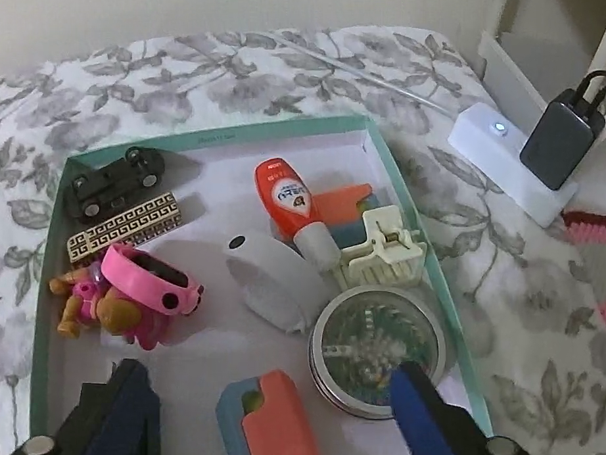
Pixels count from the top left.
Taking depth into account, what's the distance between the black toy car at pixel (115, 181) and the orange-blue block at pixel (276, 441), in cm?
A straight line from the black toy car at pixel (115, 181) to the orange-blue block at pixel (276, 441) would be 19.0 centimetres long.
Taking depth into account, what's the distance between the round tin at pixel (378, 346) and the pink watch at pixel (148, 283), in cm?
A straight line from the round tin at pixel (378, 346) to the pink watch at pixel (148, 283) would be 11.8 centimetres long.
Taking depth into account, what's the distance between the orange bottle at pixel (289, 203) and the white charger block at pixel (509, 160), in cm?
A straight line from the orange bottle at pixel (289, 203) to the white charger block at pixel (509, 160) would be 18.5 centimetres long.
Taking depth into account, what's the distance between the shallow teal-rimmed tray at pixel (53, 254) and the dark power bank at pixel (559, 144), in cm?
A straight line from the shallow teal-rimmed tray at pixel (53, 254) to the dark power bank at pixel (559, 144) would be 34.4 centimetres long.
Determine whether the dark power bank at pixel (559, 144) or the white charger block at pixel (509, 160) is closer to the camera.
Measured from the camera, the closer of the dark power bank at pixel (559, 144) and the white charger block at pixel (509, 160) is the dark power bank.
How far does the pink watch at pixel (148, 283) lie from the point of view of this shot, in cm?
The pink watch at pixel (148, 283) lies at roughly 19.0 centimetres from the camera.
